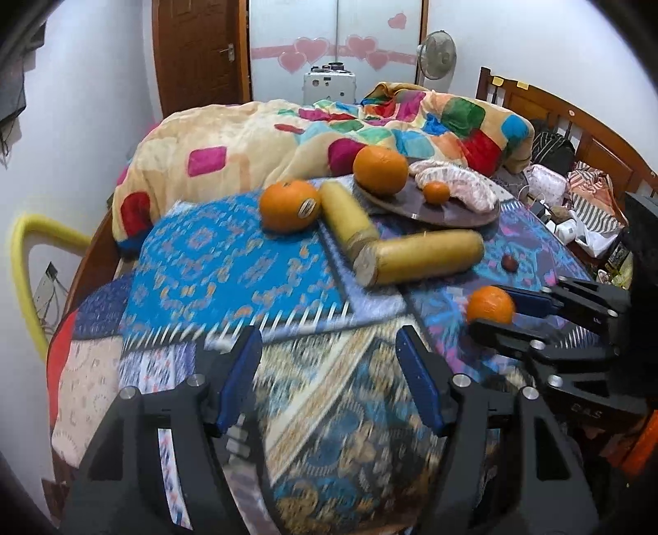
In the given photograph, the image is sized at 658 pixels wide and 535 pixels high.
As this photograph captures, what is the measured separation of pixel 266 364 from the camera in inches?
6.06

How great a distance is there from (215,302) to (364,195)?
19.0 centimetres

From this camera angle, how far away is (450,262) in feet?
0.621

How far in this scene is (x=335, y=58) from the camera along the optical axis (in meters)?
1.529

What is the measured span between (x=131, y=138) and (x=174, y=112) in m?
0.693

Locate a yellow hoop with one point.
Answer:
[21,266]

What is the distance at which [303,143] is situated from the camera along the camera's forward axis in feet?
1.622

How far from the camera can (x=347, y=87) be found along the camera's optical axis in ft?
4.688

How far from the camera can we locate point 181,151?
489 millimetres

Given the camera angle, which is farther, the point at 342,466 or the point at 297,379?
the point at 297,379

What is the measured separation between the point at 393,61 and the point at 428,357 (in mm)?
2408

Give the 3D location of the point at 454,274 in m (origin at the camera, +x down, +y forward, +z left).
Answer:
(0.008, 0.208, -0.112)

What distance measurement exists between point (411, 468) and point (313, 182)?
34.0 centimetres

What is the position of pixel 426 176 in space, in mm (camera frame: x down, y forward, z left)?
(-120, 310, -131)

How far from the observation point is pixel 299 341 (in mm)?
166

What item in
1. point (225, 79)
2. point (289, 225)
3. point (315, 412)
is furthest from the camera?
point (225, 79)

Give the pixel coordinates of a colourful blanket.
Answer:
[288, 136]

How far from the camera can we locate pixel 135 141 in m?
1.481

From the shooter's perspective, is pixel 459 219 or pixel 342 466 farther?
pixel 459 219
